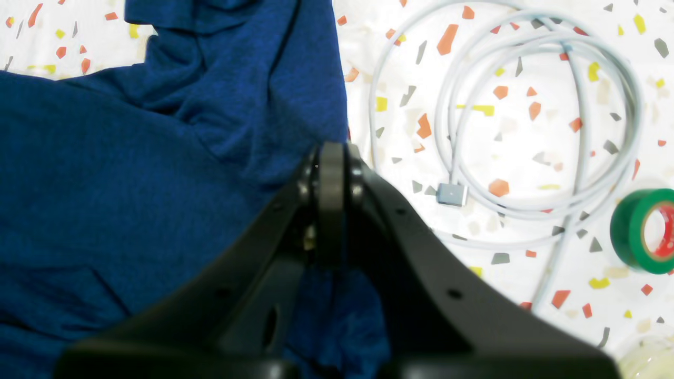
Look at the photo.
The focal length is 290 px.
Checking: how far is the spot at column 577, row 79 from my camera right now?
7.3 inches.

Estimate the distance from the camera to the green tape roll at column 644, row 231.
7.1 inches.

The spot at column 330, row 37 is how far from the camera?
7.2 inches.

How far back from the lens is the spot at column 198, row 226?
7.8 inches.

For this image, is the spot at column 355, row 41 less than 3.4 inches away from the camera?
No.

how far away is the spot at column 355, row 41 from the green tape roll at column 644, row 231
8.7 inches.

